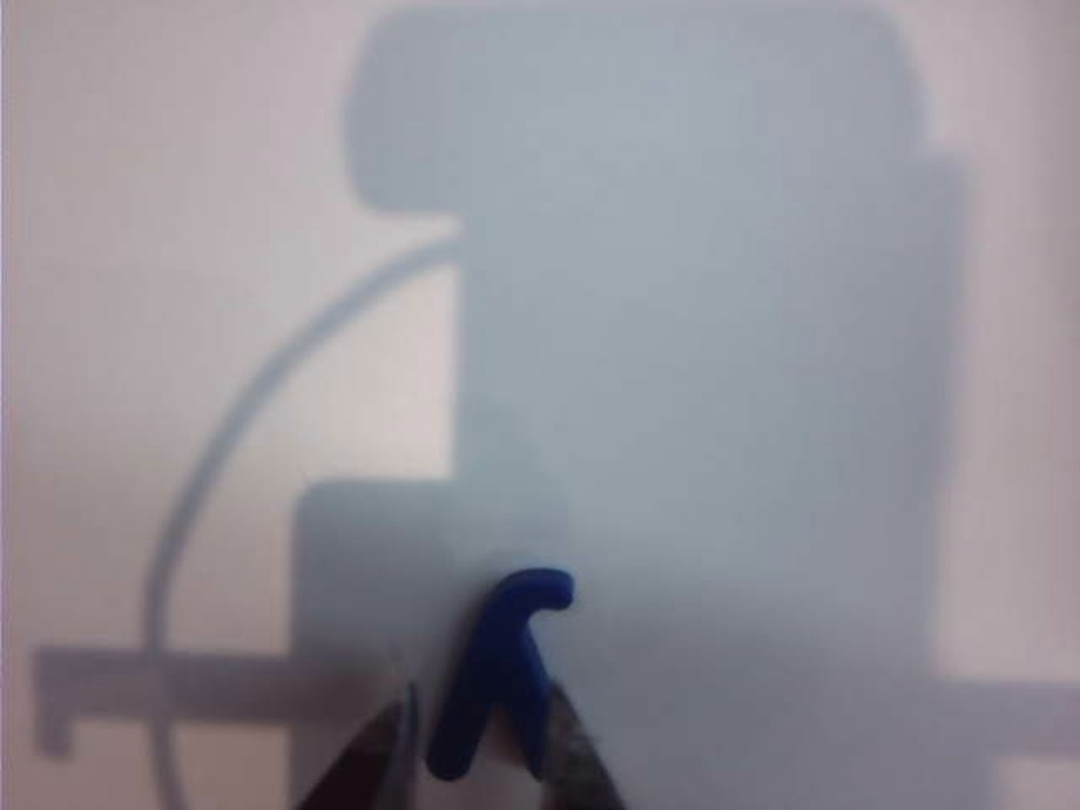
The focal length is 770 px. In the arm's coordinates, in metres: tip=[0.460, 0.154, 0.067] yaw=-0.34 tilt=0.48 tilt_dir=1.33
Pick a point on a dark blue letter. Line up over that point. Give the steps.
Dark blue letter: pixel (502, 667)
Where the gripper would land: (503, 628)
Gap right in the picture ≈ 0.000 m
Gap up in the picture ≈ -0.005 m
Picture right, in the arm's axes = (cos(yaw), sin(yaw)) = (cos(-0.34), sin(-0.34)) = (0.943, -0.333)
Picture up, in the arm's axes = (-sin(yaw), cos(yaw)) = (0.333, 0.943)
Move = gap right × picture right + gap up × picture up = 0.000 × (0.943, -0.333) + (-0.005) × (0.333, 0.943) = (-0.002, -0.005) m
Target = tip + move = (0.460, 0.154) + (-0.002, -0.005) = (0.458, 0.149) m
Distance to move = √((-0.002)² + (-0.005)²) = 0.005 m
Already lined up (within 0.02 m)? 0.005 < 0.02, so yes
